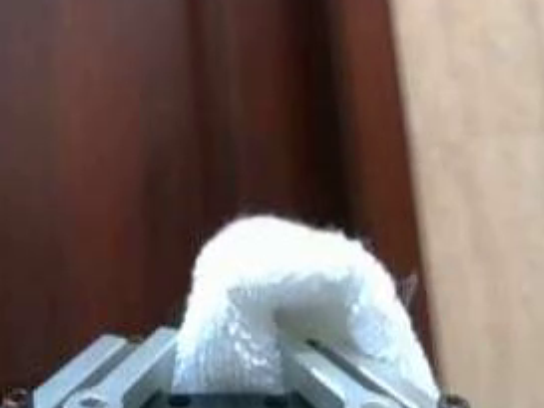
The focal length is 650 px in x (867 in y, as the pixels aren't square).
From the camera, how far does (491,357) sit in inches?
32.75

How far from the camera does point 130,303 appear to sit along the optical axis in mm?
807

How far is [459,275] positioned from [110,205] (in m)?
0.43

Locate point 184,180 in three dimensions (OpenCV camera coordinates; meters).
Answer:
(-0.116, -0.024, 0.840)

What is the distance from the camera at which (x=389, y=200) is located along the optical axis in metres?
0.81

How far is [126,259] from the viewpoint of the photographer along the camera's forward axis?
81.1 centimetres

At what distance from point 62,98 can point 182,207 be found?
18.7 centimetres

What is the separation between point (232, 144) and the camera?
861 mm

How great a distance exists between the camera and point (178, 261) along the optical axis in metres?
0.83

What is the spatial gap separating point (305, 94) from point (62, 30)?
332 mm

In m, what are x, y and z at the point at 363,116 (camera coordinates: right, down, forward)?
(0.110, -0.083, 0.821)

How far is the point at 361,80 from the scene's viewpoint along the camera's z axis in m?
0.82

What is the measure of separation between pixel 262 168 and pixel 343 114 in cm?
11.8

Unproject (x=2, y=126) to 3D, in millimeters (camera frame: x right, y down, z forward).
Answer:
(-338, -72, 774)

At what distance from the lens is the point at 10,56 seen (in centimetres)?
78.4

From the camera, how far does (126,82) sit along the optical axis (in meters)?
0.83
